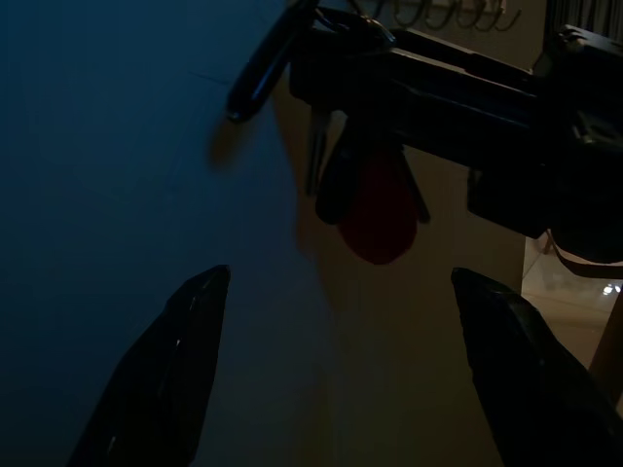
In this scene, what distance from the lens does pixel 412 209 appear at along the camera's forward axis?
0.532 feet

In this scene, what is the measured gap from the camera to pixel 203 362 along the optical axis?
0.089 m

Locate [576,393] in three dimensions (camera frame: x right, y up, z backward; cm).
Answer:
(4.4, -2.6, -6.3)

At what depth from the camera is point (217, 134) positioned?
16.6cm

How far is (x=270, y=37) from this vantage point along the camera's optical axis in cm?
13.9

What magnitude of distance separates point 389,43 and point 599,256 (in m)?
0.108

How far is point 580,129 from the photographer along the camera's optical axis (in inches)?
4.45

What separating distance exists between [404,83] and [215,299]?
90 mm

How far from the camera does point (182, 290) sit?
0.091 meters

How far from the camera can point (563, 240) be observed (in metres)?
0.141

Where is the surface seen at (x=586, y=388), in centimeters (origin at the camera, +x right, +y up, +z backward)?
(4.6, -2.6, -6.4)

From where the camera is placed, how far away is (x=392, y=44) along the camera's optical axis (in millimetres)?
132

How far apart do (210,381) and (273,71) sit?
10.5 cm

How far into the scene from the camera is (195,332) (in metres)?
0.083

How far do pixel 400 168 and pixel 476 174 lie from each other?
0.028 metres

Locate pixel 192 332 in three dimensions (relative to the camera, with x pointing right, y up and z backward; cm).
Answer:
(-2.5, -2.0, -8.0)
